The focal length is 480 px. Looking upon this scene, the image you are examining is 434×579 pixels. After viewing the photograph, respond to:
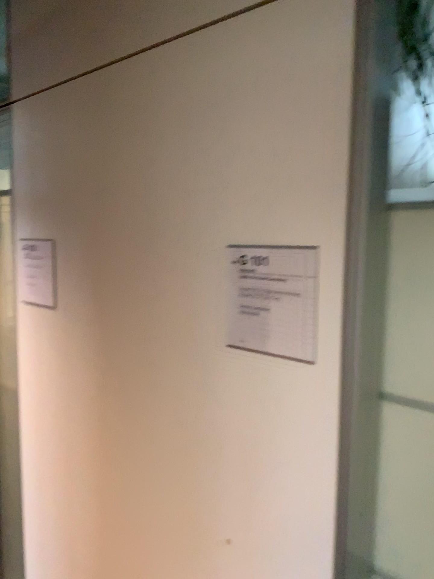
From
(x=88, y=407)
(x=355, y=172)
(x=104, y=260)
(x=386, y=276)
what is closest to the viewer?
(x=355, y=172)

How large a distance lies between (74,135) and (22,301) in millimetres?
639

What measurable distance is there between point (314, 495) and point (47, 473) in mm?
1127

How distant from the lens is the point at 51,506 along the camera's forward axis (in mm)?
1656

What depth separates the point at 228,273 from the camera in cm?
100

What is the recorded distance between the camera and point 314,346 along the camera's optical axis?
88cm

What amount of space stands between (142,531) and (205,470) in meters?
0.36

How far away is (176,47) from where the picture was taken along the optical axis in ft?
3.51

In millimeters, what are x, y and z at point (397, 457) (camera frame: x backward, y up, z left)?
(-886, -321, -335)

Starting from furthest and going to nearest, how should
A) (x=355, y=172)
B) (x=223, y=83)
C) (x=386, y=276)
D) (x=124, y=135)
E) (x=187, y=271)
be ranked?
(x=124, y=135) → (x=187, y=271) → (x=223, y=83) → (x=386, y=276) → (x=355, y=172)

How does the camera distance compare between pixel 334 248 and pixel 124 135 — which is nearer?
pixel 334 248

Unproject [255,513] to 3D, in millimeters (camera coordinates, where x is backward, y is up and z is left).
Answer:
(-999, -479, -82)

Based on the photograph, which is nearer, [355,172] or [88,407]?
[355,172]

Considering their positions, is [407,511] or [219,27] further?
[219,27]

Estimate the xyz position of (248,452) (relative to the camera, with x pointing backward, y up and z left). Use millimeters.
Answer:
(-997, -351, -68)

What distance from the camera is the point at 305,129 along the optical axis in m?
0.86

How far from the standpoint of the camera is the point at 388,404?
2.90 ft

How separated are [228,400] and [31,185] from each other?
3.43 ft

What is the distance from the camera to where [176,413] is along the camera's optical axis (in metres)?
1.14

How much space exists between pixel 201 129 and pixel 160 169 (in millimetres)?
154

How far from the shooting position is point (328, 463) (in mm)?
867

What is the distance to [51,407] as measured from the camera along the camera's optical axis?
1.61 meters

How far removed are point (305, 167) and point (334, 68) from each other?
17 cm
